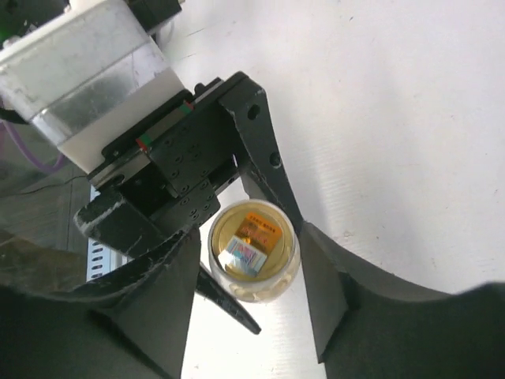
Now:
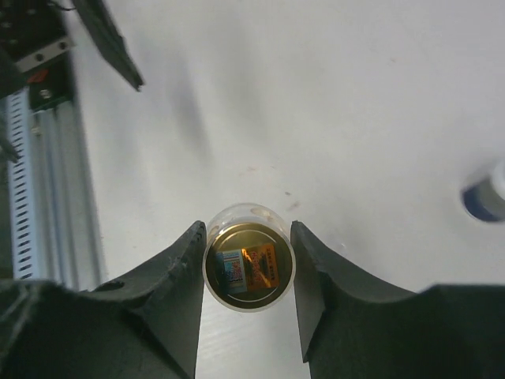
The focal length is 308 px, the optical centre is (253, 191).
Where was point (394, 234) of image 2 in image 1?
out of view
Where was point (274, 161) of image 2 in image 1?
[379, 230]
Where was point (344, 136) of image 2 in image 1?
[478, 212]
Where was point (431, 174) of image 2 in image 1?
out of view
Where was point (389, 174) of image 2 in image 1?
out of view
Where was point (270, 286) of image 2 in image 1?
moved
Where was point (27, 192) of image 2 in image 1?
hidden
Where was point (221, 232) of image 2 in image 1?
moved
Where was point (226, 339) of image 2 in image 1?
out of view
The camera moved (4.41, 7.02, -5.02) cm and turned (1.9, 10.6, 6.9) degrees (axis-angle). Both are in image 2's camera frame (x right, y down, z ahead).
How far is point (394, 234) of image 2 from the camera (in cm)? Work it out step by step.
Match in image 1: out of view, so can't triangulate
Depth by eye ≈ 31.0 cm
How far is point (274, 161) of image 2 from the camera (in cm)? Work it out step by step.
Match in image 1: (379, 230)
Lens distortion: small
Without the rotation = (379, 230) rotated by (-1.9, -10.6, -6.9) degrees = (321, 227)
Disparity in y = 227 − 161 = 66 px
Pixels from centre = 227 − 191 = 36 px
Depth = (focal length × move down − pixels from centre × move ahead) ÷ disparity = (308 × 7.02 − 36 × (-5.02)) ÷ 66 = (2162.16 − (-180.72)) ÷ 66 = 2342.88 ÷ 66 = 35.5 cm
